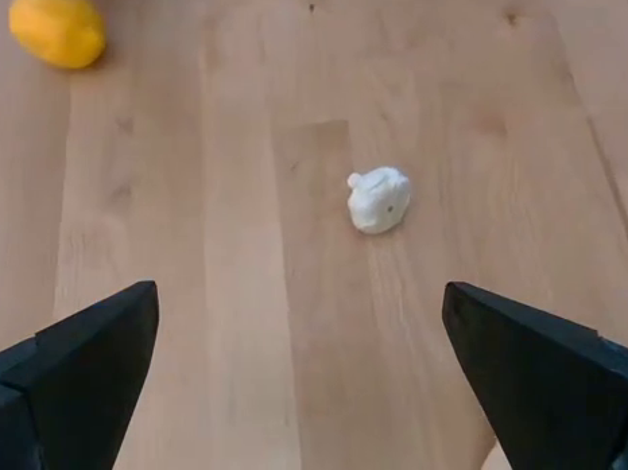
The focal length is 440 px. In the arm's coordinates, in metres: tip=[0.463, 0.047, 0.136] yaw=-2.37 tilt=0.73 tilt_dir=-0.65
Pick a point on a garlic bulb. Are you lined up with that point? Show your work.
Garlic bulb: pixel (379, 199)
Going straight down, the gripper lands at: (317, 358)
Error right in the image ≈ 0.035 m
Error up in the image ≈ 0.076 m
Image right, in the arm's axes = (cos(yaw), sin(yaw)) = (cos(-2.37), sin(-2.37)) = (-0.717, -0.697)
Image up, in the arm's axes = (-sin(yaw), cos(yaw)) = (0.697, -0.717)
Move = error right × image right + error up × image up = 0.035 × (-0.717, -0.697) + 0.076 × (0.697, -0.717) = (0.028, -0.079) m
New position = tip + move = (0.463, 0.047) + (0.028, -0.079) = (0.491, -0.032) m
Length of the move = √(0.028² + (-0.079)²) = 0.084 m
Lined up (within 0.02 m)? 0.084 ≥ 0.02, so no
